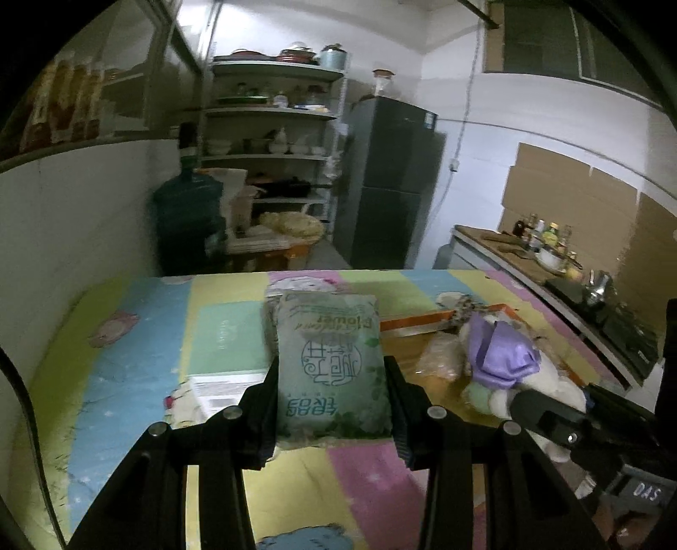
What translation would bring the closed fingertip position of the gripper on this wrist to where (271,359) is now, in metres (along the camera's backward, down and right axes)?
(-0.060, 0.015, -0.050)

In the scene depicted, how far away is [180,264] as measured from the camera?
2.852ft

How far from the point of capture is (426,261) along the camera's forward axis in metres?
2.297

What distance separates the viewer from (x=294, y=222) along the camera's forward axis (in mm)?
1236

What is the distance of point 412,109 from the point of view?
1.486 metres

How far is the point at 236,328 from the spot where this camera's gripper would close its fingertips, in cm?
11.7

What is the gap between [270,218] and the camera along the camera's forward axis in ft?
4.676

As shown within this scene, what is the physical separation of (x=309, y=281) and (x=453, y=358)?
258 mm

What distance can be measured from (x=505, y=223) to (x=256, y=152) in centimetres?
184.1

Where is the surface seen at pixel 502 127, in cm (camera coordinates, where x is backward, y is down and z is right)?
(-125.0, -117.8, 116.3)

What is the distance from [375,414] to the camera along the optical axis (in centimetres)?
9.2

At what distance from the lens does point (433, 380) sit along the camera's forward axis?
0.271 meters

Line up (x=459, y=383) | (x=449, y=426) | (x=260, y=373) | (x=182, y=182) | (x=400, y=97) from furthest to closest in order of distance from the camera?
(x=400, y=97) > (x=182, y=182) > (x=459, y=383) > (x=260, y=373) > (x=449, y=426)

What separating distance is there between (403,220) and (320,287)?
1918mm

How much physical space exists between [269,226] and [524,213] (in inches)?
61.21

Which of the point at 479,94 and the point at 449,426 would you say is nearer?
the point at 449,426

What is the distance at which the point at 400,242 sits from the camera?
7.366 feet

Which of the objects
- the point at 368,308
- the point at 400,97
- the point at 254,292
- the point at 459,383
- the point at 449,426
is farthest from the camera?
the point at 400,97

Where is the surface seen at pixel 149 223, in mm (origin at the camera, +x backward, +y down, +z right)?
(-701, -249, -646)

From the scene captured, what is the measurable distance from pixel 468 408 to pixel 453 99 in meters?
2.387

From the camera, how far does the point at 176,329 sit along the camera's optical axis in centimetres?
28.6

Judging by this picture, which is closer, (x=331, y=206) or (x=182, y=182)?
(x=182, y=182)

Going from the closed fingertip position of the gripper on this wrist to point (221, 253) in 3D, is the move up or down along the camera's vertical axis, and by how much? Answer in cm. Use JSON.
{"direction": "up", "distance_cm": 19.4}

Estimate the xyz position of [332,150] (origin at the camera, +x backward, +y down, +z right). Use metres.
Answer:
(-1.732, -1.083, -0.030)

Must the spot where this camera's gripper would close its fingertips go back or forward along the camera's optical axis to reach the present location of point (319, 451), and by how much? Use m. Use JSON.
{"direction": "forward", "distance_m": 0.062}

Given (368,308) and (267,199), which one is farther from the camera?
(267,199)

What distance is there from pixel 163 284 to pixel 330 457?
1.195 ft
